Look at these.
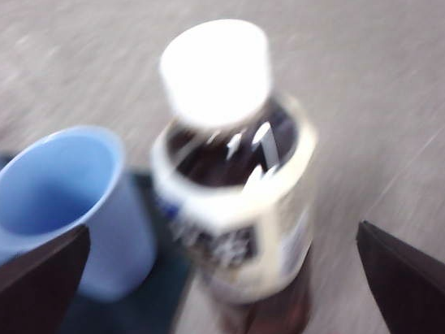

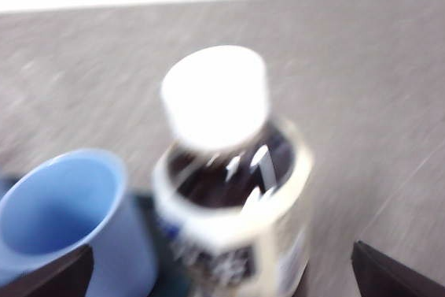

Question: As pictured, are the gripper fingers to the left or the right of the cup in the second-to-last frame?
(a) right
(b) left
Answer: (a) right

